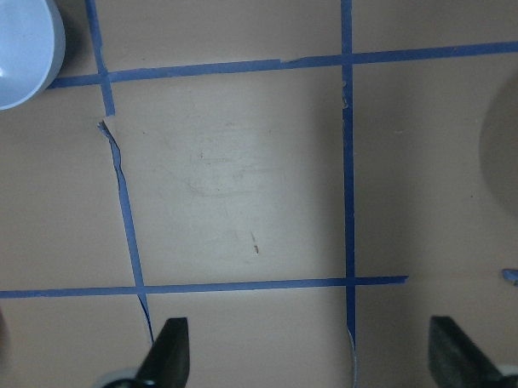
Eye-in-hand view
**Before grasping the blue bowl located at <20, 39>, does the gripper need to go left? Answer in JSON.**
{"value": true}

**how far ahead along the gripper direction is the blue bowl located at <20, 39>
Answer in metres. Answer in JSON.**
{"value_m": 0.246}

